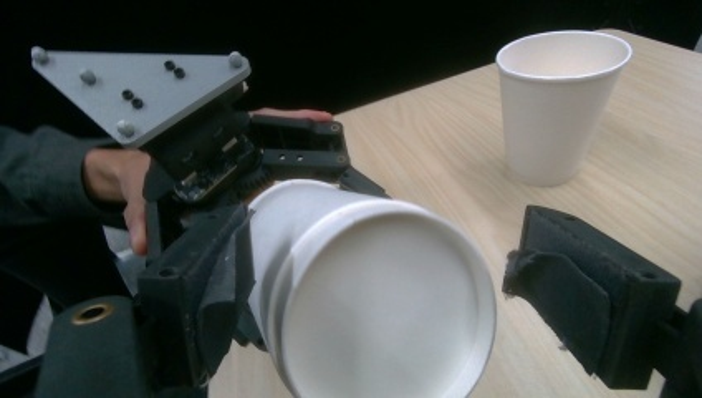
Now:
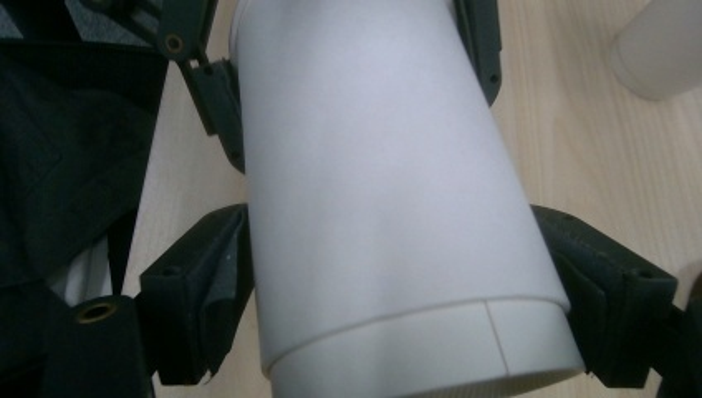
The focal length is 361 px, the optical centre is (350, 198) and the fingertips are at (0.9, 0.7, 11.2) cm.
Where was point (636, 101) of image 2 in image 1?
[550, 190]
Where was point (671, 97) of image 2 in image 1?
[571, 172]
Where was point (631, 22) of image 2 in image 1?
[505, 141]
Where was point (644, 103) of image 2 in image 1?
[557, 188]
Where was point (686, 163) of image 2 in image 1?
[623, 210]
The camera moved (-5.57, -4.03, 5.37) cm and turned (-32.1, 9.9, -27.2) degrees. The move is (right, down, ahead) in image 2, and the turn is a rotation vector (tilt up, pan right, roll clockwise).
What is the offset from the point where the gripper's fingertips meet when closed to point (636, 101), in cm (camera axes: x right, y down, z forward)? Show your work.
Same point in image 1: (550, 190)
Lens distortion: small
With the camera's turn undone = (550, 190) rotated by (32.1, -9.9, 27.2) degrees = (522, 69)
Parallax in x = 522 - 636 = -114 px
Pixels from centre = 522 - 350 = 172 px
Depth = (focal length × move right - pixels from centre × move ahead) / parallax = (361 × (-5.57) - 172 × 5.37) / (-114) = (-2010.77 - 923.64) / (-114) = -2934.41 / (-114) = 25.7 cm
Right of the camera ≈ 20.6 cm
Down from the camera ≈ -7.0 cm
Offset = (right, down, depth) - fingertips = (20.6, -7.0, 25.7) - (0.9, 0.7, 11.2) = (19.7, -7.7, 14.5) cm
Between the fingers? no
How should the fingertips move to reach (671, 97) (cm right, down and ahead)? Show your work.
Same point in image 1: (571, 172)
Lens distortion: small
With the camera's turn undone = (571, 172) rotated by (32.1, -9.9, 27.2) degrees = (550, 63)
Parallax in x = 550 - 671 = -121 px
Pixels from centre = 550 - 350 = 200 px
Depth = (focal length × move right - pixels from centre × move ahead) / parallax = (361 × (-5.57) - 200 × 5.37) / (-121) = (-2010.77 - 1074) / (-121) = -3084.77 / (-121) = 25.5 cm
Right of the camera ≈ 22.9 cm
Down from the camera ≈ -7.3 cm
Offset = (right, down, depth) - fingertips = (22.9, -7.3, 25.5) - (0.9, 0.7, 11.2) = (22.0, -8.0, 14.3) cm
Between the fingers? no
